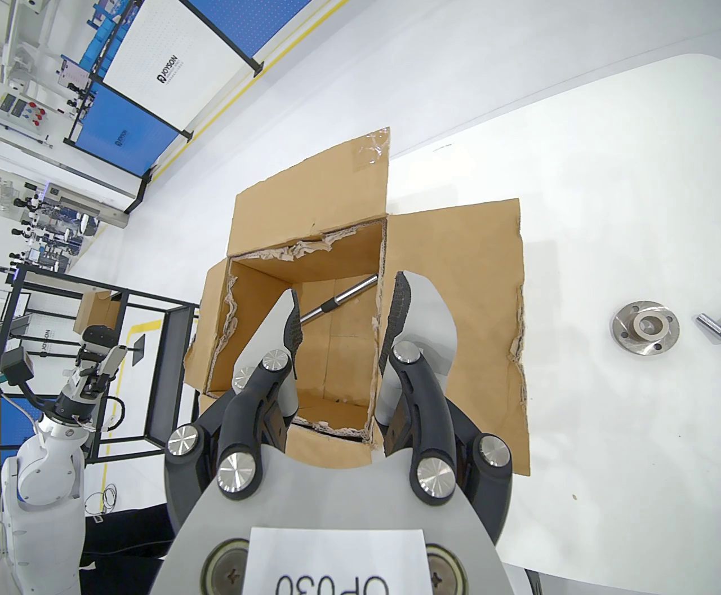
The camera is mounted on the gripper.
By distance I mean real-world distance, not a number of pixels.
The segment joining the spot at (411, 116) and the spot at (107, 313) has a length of one hundred seventy centimetres.
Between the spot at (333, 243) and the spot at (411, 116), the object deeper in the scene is the spot at (411, 116).
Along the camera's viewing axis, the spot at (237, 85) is two hundred seventy-six centimetres out.
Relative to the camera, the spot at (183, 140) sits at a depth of three hundred thirty-five centimetres.
